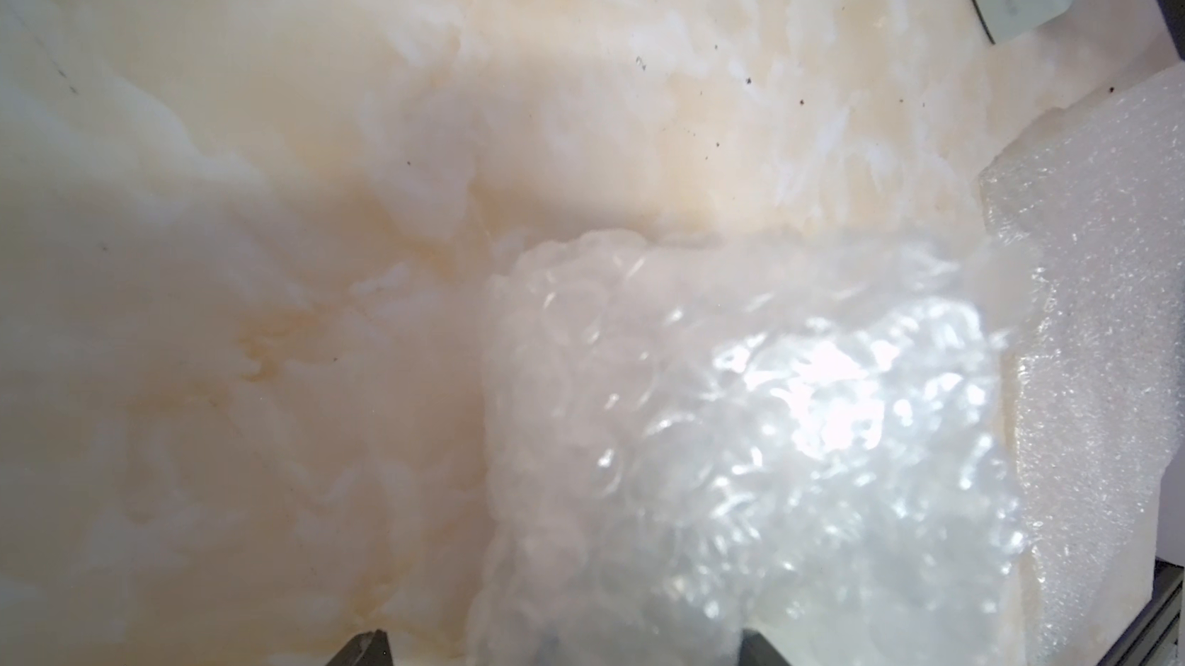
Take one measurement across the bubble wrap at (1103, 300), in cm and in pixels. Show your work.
Real span ≈ 37.4 cm
Opposite edges: (1103, 102), (1103, 652)
Apparent span = 652 - 102 = 550 px
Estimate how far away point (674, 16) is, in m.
0.131
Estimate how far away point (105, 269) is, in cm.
8.0
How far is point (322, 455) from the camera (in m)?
0.098
